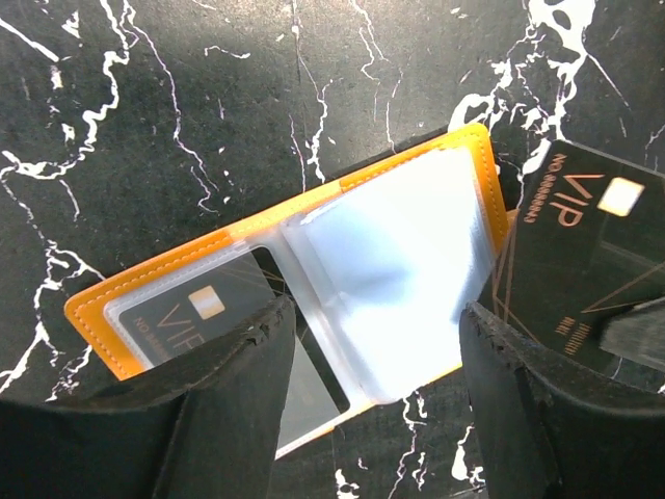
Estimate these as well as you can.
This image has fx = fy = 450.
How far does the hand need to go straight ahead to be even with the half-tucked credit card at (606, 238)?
1.5 cm
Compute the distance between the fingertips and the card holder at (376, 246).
2.7 cm
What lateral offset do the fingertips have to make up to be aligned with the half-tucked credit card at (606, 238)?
7.5 cm to the right
